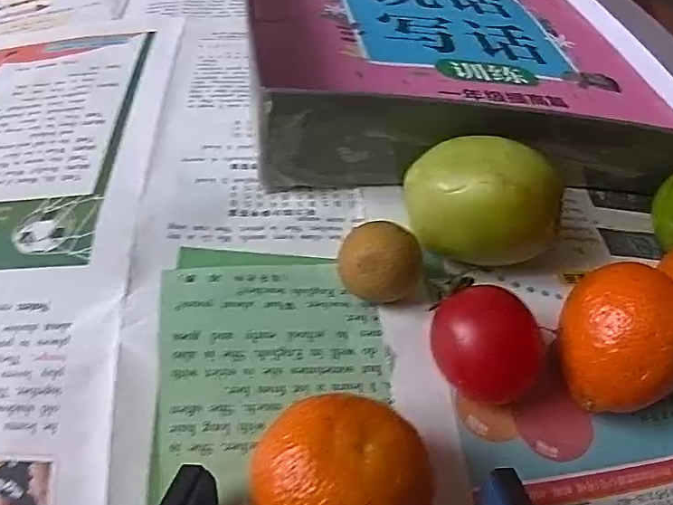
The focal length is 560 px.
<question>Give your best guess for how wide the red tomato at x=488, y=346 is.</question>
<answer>~32 millimetres</answer>
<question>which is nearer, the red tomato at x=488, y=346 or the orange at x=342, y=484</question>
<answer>the orange</answer>
